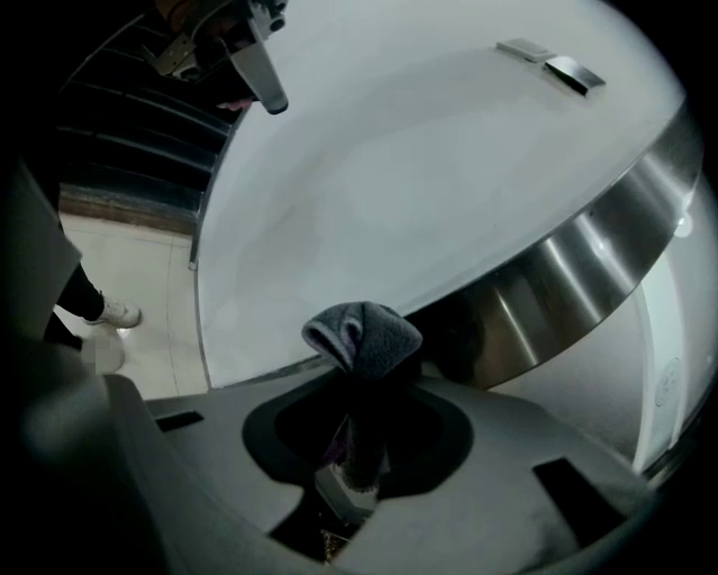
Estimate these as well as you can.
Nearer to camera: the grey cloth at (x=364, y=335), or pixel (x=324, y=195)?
the grey cloth at (x=364, y=335)
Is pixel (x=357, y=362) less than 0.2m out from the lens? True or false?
true
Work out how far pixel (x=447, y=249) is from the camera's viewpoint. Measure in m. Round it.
0.15m
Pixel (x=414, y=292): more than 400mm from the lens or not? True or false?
false
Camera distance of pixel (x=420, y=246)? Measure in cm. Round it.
17cm
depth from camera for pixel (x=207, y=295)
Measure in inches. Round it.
22in
